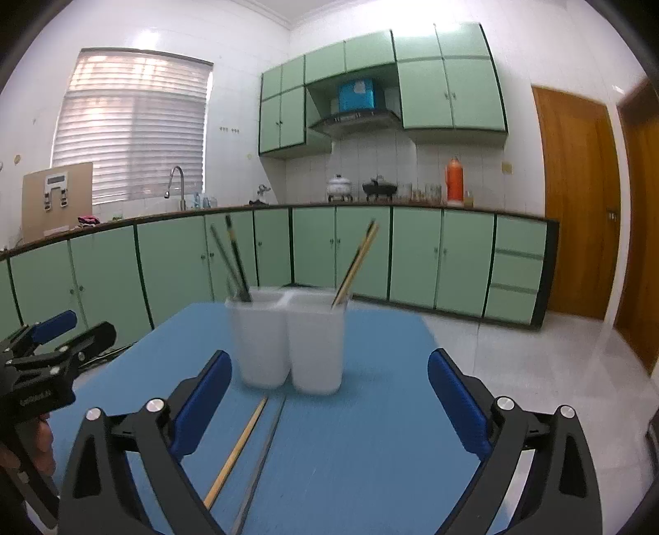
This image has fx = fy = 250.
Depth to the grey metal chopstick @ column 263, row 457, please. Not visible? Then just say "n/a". approx. 0.202m
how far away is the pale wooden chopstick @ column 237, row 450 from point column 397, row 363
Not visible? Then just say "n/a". approx. 0.263m
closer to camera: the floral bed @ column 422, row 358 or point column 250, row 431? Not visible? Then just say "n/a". n/a
